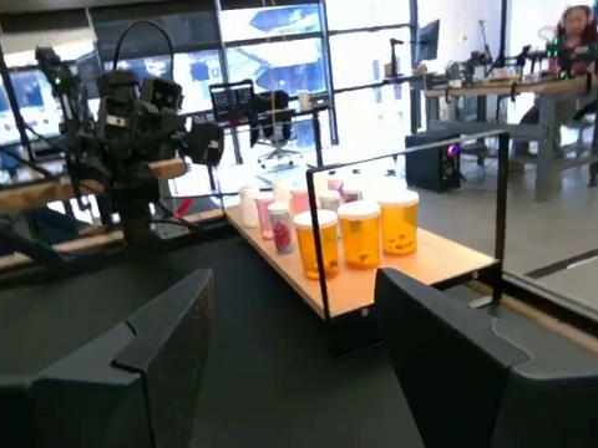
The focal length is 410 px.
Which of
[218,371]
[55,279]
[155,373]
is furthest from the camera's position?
[55,279]

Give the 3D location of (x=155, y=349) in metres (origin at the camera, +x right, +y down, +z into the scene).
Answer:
(-0.023, 0.020, 0.063)

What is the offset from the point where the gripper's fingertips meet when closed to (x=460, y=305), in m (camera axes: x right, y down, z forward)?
(0.031, -0.001, -0.026)

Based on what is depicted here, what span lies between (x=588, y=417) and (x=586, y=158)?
3941 millimetres

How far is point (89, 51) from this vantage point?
12.038 feet

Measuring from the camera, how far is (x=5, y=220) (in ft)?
4.77

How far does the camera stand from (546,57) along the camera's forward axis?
3.05m

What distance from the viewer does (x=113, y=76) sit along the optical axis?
21.22 inches

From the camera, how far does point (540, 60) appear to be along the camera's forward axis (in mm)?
3072

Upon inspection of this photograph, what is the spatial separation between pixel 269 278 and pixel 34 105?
12.092 ft

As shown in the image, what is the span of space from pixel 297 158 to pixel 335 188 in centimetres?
370.8

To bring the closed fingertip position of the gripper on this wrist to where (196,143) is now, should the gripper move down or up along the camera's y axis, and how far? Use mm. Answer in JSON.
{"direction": "up", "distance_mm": 128}

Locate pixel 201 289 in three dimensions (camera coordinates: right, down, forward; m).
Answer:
(-0.022, 0.015, 0.089)

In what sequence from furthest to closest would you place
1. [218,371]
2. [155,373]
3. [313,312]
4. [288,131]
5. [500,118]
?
[288,131], [500,118], [313,312], [218,371], [155,373]

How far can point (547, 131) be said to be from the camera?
10.138ft

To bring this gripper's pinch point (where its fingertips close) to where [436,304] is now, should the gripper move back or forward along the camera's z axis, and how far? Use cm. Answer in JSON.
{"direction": "back", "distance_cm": 2.7}

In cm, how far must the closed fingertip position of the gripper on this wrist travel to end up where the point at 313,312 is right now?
36.9

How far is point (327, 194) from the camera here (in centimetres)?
51.8

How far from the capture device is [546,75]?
301.0cm

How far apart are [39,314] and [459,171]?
369.2 cm

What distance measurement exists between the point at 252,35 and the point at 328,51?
0.84 metres

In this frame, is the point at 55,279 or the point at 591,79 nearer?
the point at 55,279

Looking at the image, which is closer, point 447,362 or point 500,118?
point 447,362

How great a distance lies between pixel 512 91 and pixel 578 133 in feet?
4.00

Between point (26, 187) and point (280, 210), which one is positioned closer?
point (280, 210)

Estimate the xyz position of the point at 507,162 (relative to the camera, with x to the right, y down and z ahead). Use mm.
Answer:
(201, -60, 406)

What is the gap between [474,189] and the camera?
3767 millimetres
